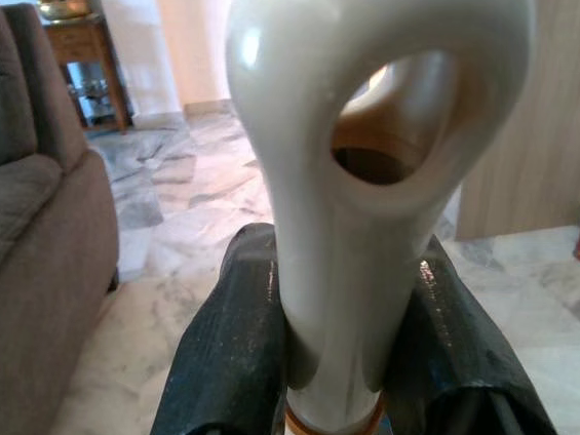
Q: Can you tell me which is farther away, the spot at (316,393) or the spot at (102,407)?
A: Farther: the spot at (102,407)
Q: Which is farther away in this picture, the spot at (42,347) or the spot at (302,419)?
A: Looks like the spot at (42,347).
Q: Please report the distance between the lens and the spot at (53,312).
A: 89.1 centimeters from the camera.
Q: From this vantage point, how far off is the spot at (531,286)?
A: That's 118.9 centimeters.
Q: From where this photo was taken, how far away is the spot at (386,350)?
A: Somewhere near 6.8 centimeters.
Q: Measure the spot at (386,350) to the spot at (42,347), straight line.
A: Somewhere around 97.0 centimeters.
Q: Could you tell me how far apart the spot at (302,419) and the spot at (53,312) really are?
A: ~96.2 centimeters
